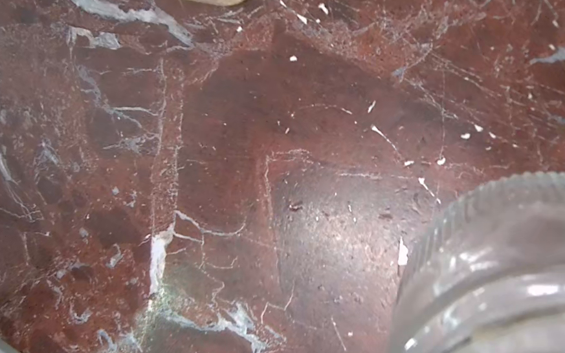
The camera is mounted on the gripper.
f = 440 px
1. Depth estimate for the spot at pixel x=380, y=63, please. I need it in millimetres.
181
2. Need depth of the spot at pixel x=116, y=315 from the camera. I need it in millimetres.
297
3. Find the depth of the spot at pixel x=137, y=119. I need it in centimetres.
25.6
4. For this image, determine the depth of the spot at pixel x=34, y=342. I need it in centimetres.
34.1
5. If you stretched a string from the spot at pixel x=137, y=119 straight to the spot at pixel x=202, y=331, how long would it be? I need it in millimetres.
113
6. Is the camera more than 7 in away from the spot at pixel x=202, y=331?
yep
